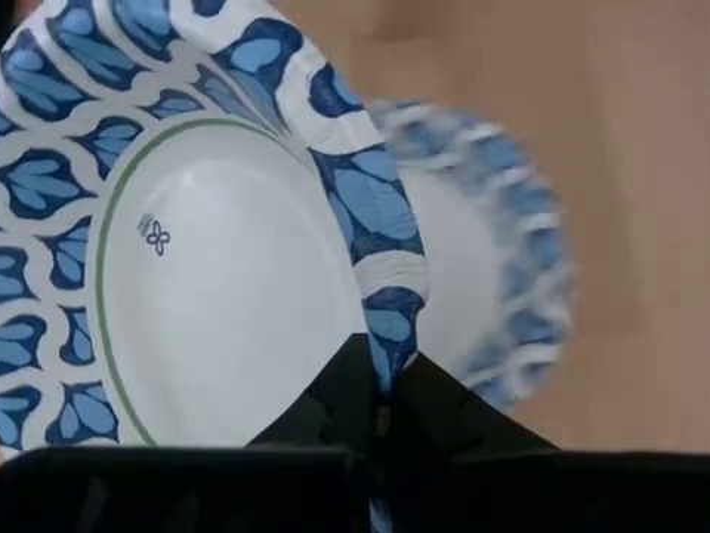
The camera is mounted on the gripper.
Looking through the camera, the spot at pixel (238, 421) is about 15 centimetres away.
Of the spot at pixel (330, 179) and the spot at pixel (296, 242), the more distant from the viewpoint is the spot at pixel (296, 242).
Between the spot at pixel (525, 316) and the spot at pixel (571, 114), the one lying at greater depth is the spot at pixel (571, 114).
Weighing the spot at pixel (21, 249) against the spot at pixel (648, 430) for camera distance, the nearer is the spot at pixel (21, 249).
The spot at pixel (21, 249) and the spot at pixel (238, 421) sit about 9 centimetres from each other.
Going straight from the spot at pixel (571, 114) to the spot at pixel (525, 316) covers 15 centimetres.
